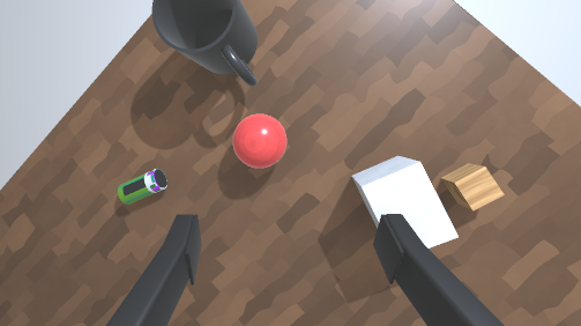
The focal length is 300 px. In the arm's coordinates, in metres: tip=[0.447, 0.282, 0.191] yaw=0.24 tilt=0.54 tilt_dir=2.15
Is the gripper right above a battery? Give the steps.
Battery: pixel (142, 186)
Where the gripper would land: (301, 177)
Offset right in the picture ≈ -0.179 m
Offset up in the picture ≈ -0.012 m
Picture right, in the arm's axes = (cos(yaw), sin(yaw)) = (cos(0.24), sin(0.24)) = (0.971, 0.238)
Picture up, in the arm's axes = (-sin(yaw), cos(yaw)) = (-0.238, 0.971)
Move = offset right × picture right + offset up × picture up = -0.179 × (0.971, 0.238) + (-0.012) × (-0.238, 0.971) = (-0.171, -0.054) m
Goal = tip + move = (0.447, 0.282) + (-0.171, -0.054) = (0.276, 0.228) m
Length of the move = √((-0.171)² + (-0.054)²) = 0.179 m
Lined up (within 0.02 m)? 0.179 ≥ 0.02, so no
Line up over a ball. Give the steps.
Ball: pixel (259, 141)
Where the gripper would land: (301, 177)
Offset right in the picture ≈ -0.038 m
Offset up in the picture ≈ 0.041 m
Picture right, in the arm's axes = (cos(yaw), sin(yaw)) = (cos(0.24), sin(0.24)) = (0.971, 0.238)
Picture up, in the arm's axes = (-sin(yaw), cos(yaw)) = (-0.238, 0.971)
Move = offset right × picture right + offset up × picture up = -0.038 × (0.971, 0.238) + 0.041 × (-0.238, 0.971) = (-0.047, 0.031) m
Goal = tip + move = (0.447, 0.282) + (-0.047, 0.031) = (0.400, 0.313) m
Length of the move = √((-0.047)² + 0.031²) = 0.056 m
Already lined up (within 0.02 m)? 0.056 ≥ 0.02, so no
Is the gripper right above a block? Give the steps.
Block: pixel (407, 198)
Where the gripper would land: (301, 177)
Offset right in the picture ≈ 0.090 m
Offset up in the picture ≈ -0.005 m
Picture right, in the arm's axes = (cos(yaw), sin(yaw)) = (cos(0.24), sin(0.24)) = (0.971, 0.238)
Picture up, in the arm's axes = (-sin(yaw), cos(yaw)) = (-0.238, 0.971)
Move = offset right × picture right + offset up × picture up = 0.090 × (0.971, 0.238) + (-0.005) × (-0.238, 0.971) = (0.089, 0.017) m
Goal = tip + move = (0.447, 0.282) + (0.089, 0.017) = (0.536, 0.299) m
Length of the move = √(0.089² + 0.017²) = 0.091 m
Lined up (within 0.02 m)? 0.091 ≥ 0.02, so no
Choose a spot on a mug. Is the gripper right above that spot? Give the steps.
Mug: pixel (203, 17)
Where the gripper would land: (301, 177)
Offset right in the picture ≈ -0.112 m
Offset up in the picture ≈ 0.183 m
Picture right, in the arm's axes = (cos(yaw), sin(yaw)) = (cos(0.24), sin(0.24)) = (0.971, 0.238)
Picture up, in the arm's axes = (-sin(yaw), cos(yaw)) = (-0.238, 0.971)
Move = offset right × picture right + offset up × picture up = -0.112 × (0.971, 0.238) + 0.183 × (-0.238, 0.971) = (-0.152, 0.151) m
Goal = tip + move = (0.447, 0.282) + (-0.152, 0.151) = (0.295, 0.433) m
Length of the move = √((-0.152)² + 0.151²) = 0.214 m
Lined up (within 0.02 m)? 0.214 ≥ 0.02, so no
